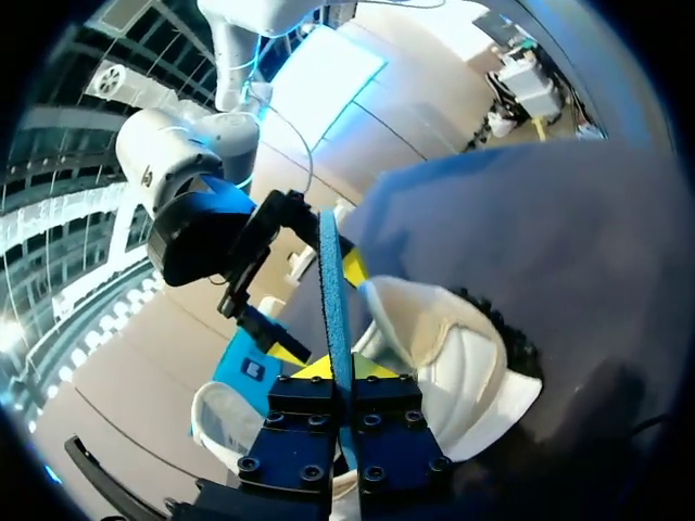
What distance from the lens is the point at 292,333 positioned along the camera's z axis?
633mm

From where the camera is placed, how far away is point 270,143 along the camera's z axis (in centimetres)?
191.6

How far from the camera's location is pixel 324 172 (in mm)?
2026

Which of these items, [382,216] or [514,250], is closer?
[514,250]

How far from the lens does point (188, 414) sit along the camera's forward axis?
1.215 m

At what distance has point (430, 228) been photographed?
333mm

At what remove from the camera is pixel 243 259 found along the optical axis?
179 millimetres

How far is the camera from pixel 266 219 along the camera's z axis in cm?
16.7

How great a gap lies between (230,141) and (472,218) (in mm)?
330

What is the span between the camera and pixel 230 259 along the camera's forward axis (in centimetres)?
17.8

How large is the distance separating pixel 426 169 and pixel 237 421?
572 millimetres

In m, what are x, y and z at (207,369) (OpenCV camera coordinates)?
(-1.304, 0.981, 1.729)

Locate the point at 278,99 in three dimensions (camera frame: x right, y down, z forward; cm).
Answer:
(-53.3, -132.0, 141.1)

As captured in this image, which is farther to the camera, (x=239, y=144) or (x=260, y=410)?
(x=260, y=410)

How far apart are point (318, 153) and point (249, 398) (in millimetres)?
2021

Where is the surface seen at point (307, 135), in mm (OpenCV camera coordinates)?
(-304, -1049, 1611)

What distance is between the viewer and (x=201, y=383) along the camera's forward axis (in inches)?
61.33

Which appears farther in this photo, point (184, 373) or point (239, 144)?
point (184, 373)

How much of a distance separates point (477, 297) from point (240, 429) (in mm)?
215

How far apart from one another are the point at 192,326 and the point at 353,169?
7.470ft

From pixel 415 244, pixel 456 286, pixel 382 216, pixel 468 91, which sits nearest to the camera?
pixel 456 286

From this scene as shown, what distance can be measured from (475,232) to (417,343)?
211mm

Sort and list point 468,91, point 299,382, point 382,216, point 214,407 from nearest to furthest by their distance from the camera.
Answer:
point 299,382
point 214,407
point 382,216
point 468,91
